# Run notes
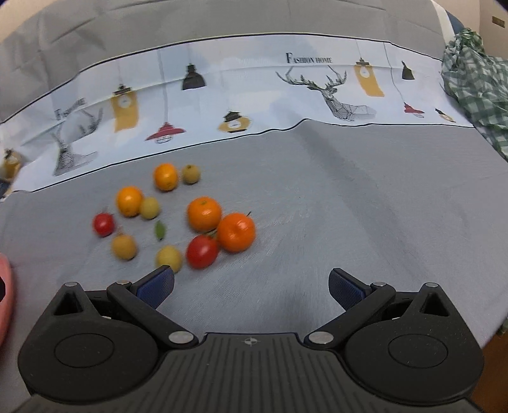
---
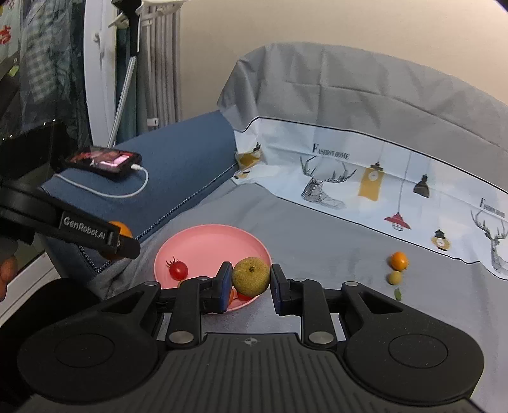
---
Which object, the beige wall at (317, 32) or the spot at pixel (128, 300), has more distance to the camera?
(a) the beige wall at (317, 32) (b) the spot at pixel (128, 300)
a
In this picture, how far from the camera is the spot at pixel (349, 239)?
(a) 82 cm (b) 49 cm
b
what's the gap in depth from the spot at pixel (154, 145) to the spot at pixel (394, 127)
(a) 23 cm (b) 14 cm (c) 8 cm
c
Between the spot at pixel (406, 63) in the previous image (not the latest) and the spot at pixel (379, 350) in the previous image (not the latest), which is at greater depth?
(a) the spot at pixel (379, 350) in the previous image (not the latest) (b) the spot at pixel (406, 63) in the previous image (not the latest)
b
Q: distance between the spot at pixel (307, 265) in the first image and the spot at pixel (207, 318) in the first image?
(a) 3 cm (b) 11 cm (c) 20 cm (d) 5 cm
b
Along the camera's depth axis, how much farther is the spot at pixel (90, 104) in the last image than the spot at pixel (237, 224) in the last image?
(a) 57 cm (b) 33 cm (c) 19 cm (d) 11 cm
b
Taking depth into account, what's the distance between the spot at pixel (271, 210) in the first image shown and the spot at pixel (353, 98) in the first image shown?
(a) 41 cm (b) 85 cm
a
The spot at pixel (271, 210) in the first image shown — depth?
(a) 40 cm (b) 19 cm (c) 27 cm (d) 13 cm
c
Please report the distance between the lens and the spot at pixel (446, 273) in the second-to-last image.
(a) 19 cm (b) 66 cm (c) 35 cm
a
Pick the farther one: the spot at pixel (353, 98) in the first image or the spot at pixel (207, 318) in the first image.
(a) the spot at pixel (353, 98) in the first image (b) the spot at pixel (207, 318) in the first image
a
